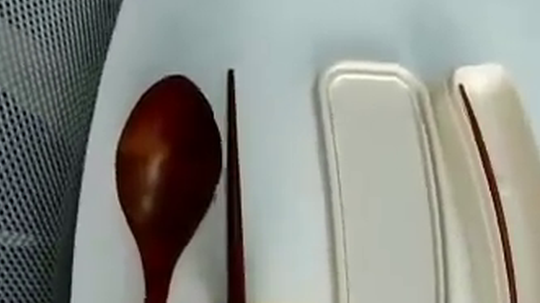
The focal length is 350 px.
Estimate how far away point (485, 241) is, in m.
0.133
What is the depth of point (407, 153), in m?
0.144
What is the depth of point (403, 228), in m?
0.134
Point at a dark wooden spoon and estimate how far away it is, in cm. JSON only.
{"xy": [168, 152], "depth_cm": 12.6}
